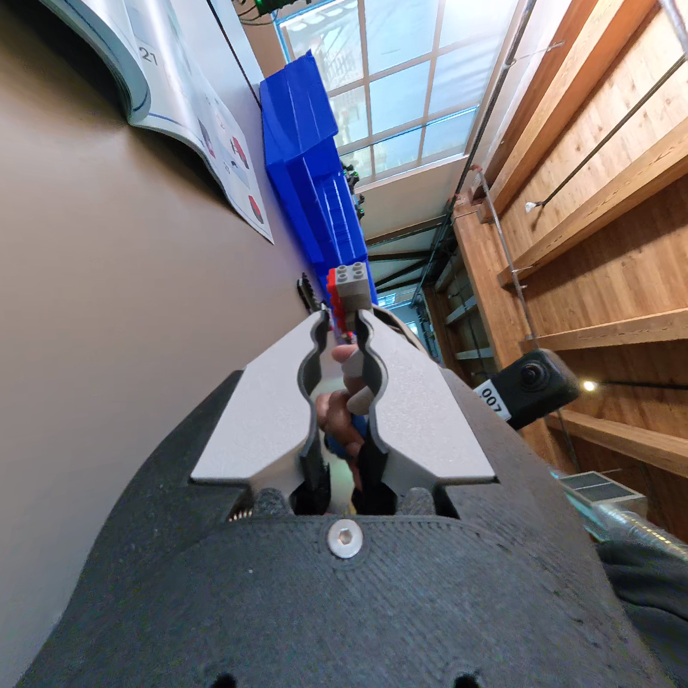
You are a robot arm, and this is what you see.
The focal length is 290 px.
The assembly seen at [350, 288]: less than 0.7 feet from camera? Write 1 for yes and 0 for no.
1
What depth does the camera see the surface at [638, 513] at? Reply in plain English.
Looking through the camera, the surface at [638, 513] is about 8.8 feet away.
Is the surface at [50, 40] located more distant from the camera compared to the surface at [549, 211]? Write 1 for yes and 0 for no.
0
If I drew a straight line from the surface at [50, 40] to the assembly seen at [350, 288], how long would it be? Reply in plain English.
In the real scene, the surface at [50, 40] and the assembly seen at [350, 288] are separated by 0.5 feet, point to point.
What is the depth value of the surface at [641, 454]? Reply in plain English.
The surface at [641, 454] has a depth from the camera of 9.6 feet.
Who's closer to the camera, the surface at [630, 360] or the surface at [452, 386]? Reply in plain English.
Out of the surface at [630, 360] and the surface at [452, 386], closest to the camera is the surface at [452, 386].
